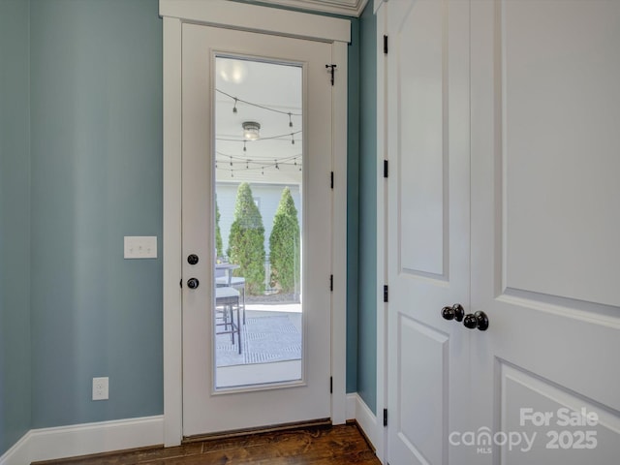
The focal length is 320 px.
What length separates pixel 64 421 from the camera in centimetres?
167

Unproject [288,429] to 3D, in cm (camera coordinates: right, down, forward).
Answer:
(-13, 119, 191)

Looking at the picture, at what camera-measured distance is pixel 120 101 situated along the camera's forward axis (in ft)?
5.68

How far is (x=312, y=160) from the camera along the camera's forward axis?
1.96 m

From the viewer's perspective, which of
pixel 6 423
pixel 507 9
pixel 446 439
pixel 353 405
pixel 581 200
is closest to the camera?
pixel 581 200

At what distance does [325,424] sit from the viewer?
196cm

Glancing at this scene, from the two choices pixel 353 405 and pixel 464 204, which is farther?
pixel 353 405

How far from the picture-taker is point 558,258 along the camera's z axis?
786 mm

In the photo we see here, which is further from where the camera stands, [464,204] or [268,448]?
[268,448]

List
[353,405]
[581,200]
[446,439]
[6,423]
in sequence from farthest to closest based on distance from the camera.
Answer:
[353,405]
[6,423]
[446,439]
[581,200]

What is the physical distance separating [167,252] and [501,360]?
162cm

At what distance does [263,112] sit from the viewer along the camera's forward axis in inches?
76.8

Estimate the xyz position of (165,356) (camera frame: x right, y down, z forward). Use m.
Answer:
(-0.81, 0.69, 1.76)

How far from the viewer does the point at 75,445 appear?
1.68 m

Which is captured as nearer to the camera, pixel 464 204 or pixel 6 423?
pixel 464 204

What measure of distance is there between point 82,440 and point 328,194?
192 cm

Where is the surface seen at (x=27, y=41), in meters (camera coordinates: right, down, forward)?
(-1.45, -0.98, 1.62)

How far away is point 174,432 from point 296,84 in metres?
2.16

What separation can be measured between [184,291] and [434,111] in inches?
61.0

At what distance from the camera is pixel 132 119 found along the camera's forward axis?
1744 mm

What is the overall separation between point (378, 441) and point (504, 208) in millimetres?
1409

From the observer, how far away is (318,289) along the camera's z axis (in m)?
1.98

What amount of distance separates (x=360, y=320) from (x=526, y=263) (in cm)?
125
